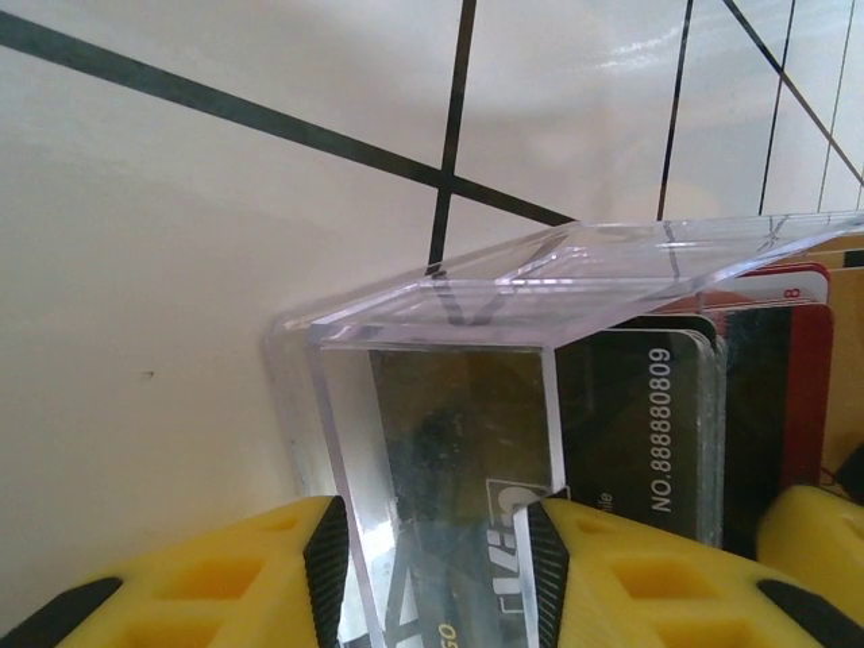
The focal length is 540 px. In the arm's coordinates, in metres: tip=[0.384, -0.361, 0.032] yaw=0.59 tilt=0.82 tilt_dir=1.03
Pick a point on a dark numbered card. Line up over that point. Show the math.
Dark numbered card: at (635, 419)
Going straight down, the gripper lands at: (398, 501)
Error right in the image ≈ 0.014 m
Error up in the image ≈ 0.022 m
Image right, in the arm's axes = (cos(yaw), sin(yaw)) = (cos(0.59), sin(0.59)) = (0.831, 0.556)
Image up, in the arm's axes = (-sin(yaw), cos(yaw)) = (-0.556, 0.831)
Move = error right * image right + error up * image up = 0.014 * (0.831, 0.556) + 0.022 * (-0.556, 0.831) = (-0.001, 0.026) m
Target = tip + move = (0.384, -0.361) + (-0.001, 0.026) = (0.383, -0.335) m
Distance to move = sqrt((-0.001)^2 + 0.026^2) = 0.026 m
Lined up already (within 0.02 m)? 0.026 >= 0.02, so no
